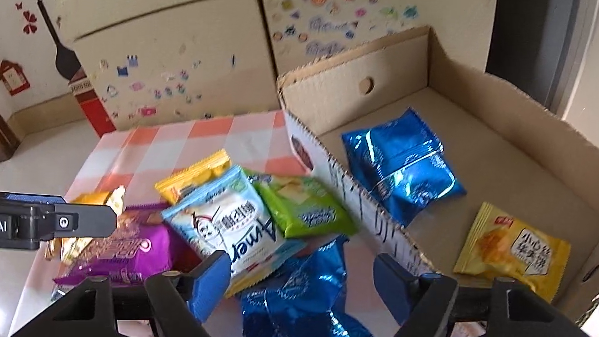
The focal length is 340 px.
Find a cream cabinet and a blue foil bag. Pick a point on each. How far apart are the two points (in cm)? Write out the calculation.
Cream cabinet: pixel (203, 52), depth ~ 36.5 cm
Blue foil bag: pixel (403, 165), depth ~ 23.6 cm
Difference in the image plane ~ 23.5 cm
Depth difference = 36.5 - 23.6 = 12.9 cm
Straight-line distance = sqrt(difference in the image plane**2 + depth difference**2) = sqrt(23.5**2 + 12.9**2) = 26.8 cm
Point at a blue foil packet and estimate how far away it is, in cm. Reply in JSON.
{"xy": [307, 306], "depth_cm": 17.9}
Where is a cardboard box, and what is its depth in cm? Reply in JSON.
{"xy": [539, 142], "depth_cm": 26.2}
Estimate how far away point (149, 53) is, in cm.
36.4
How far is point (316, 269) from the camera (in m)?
0.195
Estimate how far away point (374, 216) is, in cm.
21.5
